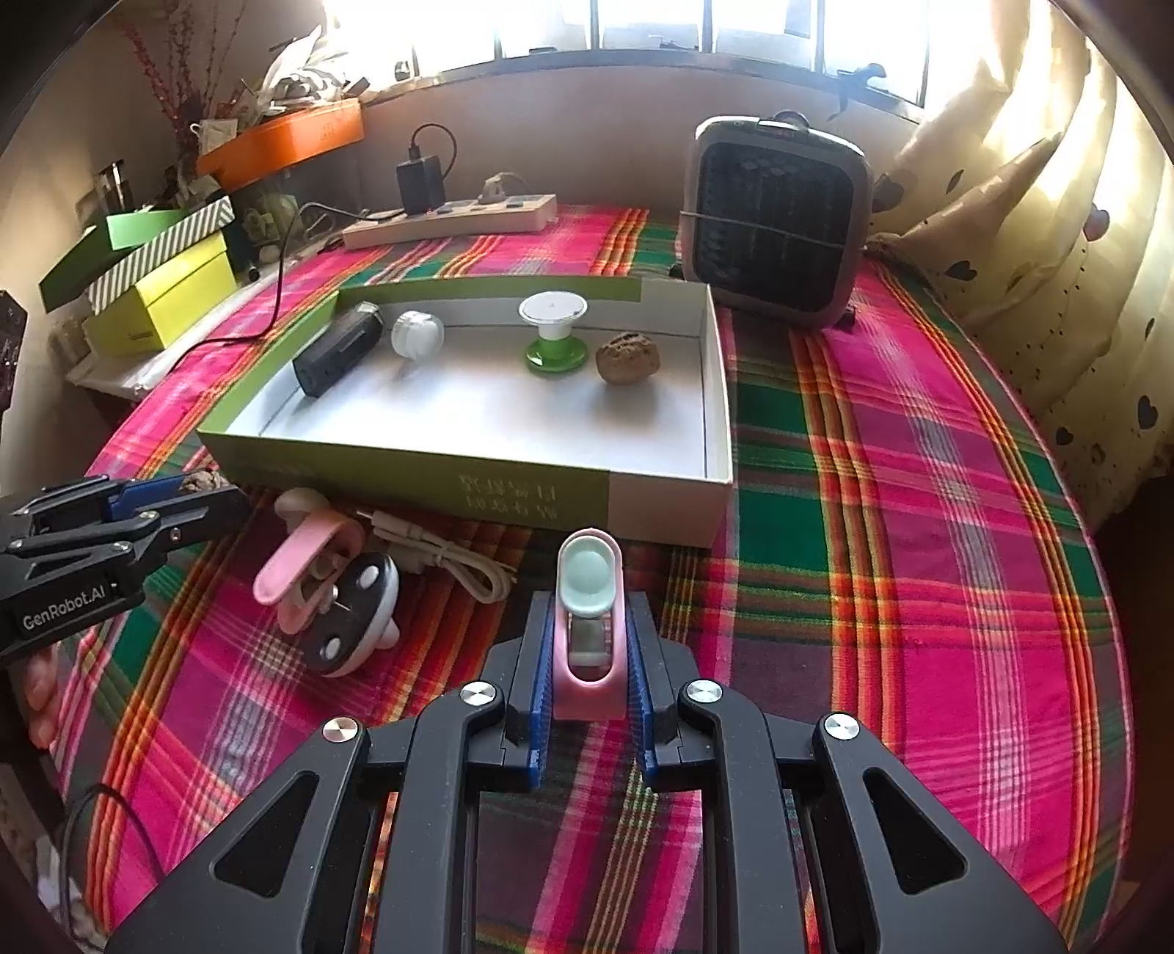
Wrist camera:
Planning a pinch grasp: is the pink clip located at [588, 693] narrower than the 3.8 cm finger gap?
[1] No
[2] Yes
[2] Yes
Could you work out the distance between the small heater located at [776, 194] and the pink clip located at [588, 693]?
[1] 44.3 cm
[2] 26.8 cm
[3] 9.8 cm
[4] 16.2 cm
[2] 26.8 cm
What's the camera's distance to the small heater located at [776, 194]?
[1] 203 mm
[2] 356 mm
[1] 203 mm
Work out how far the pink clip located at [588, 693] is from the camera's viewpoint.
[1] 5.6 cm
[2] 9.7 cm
[2] 9.7 cm
